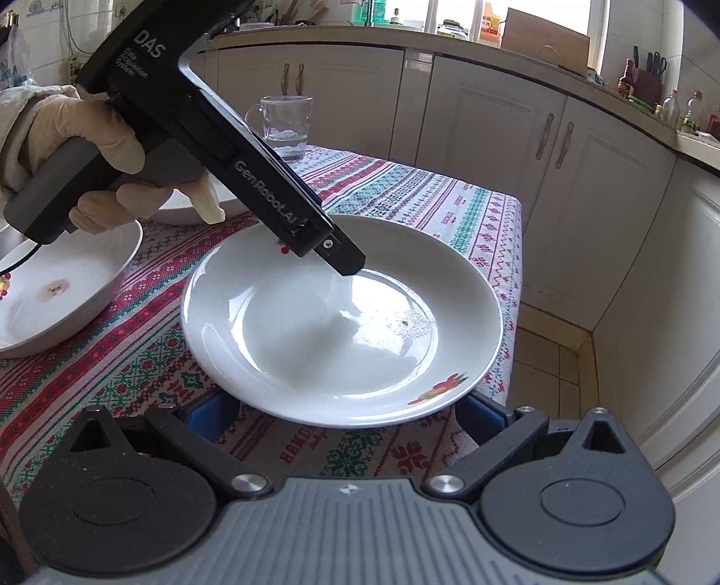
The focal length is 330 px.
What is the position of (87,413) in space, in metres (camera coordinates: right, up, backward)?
(-0.075, -0.029, -0.070)

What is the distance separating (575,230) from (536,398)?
51.0cm

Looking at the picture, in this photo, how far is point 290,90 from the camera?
3.092 ft

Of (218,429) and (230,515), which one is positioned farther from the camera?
(218,429)

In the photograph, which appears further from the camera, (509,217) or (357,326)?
(509,217)

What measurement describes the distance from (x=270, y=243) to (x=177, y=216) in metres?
0.103

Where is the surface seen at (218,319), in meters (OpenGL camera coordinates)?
(-0.069, -0.005, -0.167)

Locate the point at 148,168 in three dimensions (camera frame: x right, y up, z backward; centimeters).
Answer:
(-9.8, 6.9, -13.1)

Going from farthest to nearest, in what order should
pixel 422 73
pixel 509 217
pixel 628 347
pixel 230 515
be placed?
pixel 422 73
pixel 628 347
pixel 509 217
pixel 230 515

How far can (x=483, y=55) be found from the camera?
2.044ft

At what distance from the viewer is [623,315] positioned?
0.740 m

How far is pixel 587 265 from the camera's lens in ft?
2.734

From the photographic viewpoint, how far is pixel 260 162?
0.398 ft

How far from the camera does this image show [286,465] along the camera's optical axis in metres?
0.135

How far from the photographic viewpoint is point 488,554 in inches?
1.47

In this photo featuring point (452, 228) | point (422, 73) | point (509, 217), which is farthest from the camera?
point (422, 73)

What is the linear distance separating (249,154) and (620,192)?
39.20 inches

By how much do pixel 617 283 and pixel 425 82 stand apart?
837mm

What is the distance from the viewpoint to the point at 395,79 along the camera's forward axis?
0.796 metres

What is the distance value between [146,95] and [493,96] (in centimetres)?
91.6

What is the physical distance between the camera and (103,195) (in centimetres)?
13.0

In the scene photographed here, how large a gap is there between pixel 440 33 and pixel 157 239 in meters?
1.316

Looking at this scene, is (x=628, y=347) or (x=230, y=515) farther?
(x=628, y=347)
